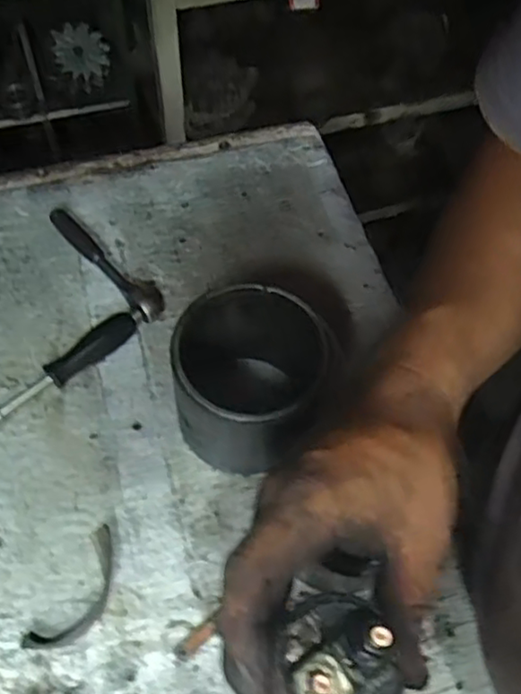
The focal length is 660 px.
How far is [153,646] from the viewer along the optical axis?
45.9cm

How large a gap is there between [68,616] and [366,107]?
49.30 inches

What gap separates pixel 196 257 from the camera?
0.615m

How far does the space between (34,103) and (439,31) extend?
82.2cm

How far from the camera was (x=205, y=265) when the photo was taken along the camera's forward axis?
2.009 ft

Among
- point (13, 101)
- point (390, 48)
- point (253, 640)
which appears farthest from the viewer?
point (390, 48)

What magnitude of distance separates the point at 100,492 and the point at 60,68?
0.973m

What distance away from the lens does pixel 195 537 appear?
49.6 centimetres

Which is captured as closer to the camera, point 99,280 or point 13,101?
point 99,280

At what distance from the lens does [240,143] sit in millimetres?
699

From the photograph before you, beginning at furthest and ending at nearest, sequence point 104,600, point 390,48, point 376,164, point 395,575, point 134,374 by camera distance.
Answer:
point 376,164 → point 390,48 → point 134,374 → point 104,600 → point 395,575

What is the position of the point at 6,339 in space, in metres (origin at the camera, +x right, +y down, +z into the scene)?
(-0.218, -0.007, 0.558)

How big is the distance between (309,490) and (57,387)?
317 mm

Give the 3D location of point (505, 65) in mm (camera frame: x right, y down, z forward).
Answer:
(127, -146, 345)

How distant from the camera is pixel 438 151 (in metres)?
1.649

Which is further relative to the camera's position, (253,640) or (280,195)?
(280,195)

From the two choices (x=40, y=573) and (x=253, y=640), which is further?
(x=40, y=573)

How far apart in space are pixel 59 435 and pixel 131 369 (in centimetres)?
8.0

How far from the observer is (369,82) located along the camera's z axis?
4.544 feet

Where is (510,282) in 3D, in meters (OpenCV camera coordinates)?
(0.140, -0.036, 0.375)

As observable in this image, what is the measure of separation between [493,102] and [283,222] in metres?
0.308

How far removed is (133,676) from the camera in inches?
17.70

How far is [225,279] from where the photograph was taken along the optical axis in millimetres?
606
